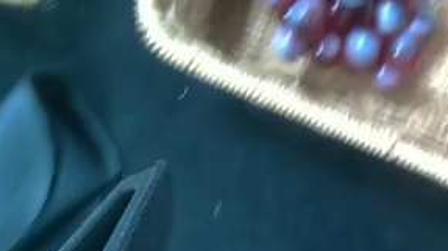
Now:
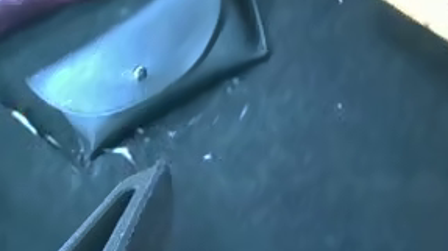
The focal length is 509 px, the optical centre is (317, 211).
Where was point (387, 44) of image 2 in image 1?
[250, 136]
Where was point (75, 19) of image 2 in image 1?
out of view
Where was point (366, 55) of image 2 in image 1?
[230, 152]
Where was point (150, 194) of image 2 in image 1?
on the gripper
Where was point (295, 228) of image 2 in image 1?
out of view
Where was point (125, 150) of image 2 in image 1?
out of view
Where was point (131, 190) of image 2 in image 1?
on the gripper
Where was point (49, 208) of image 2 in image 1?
out of view
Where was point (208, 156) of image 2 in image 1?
out of view
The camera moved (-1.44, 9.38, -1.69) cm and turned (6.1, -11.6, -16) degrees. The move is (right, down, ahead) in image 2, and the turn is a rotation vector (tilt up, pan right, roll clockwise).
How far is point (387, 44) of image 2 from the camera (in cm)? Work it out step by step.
In image 1: (250, 136)
Lens distortion: small
With the camera's turn undone = (250, 136) rotated by (-6.1, 11.6, 16) degrees = (368, 189)
Parallax in y = 189 - 44 = 145 px
Pixels from centre = 189 - 211 = -22 px
Depth = (focal length * move down - pixels from centre * move ahead) / parallax = (509 * 9.38 - (-22) * (-1.69)) / 145 = (4774.42 - 37.18) / 145 = 4737.24 / 145 = 32.7 cm
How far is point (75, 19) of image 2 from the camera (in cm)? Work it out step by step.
In image 1: out of view, so can't triangulate
Depth ~ 40.1 cm
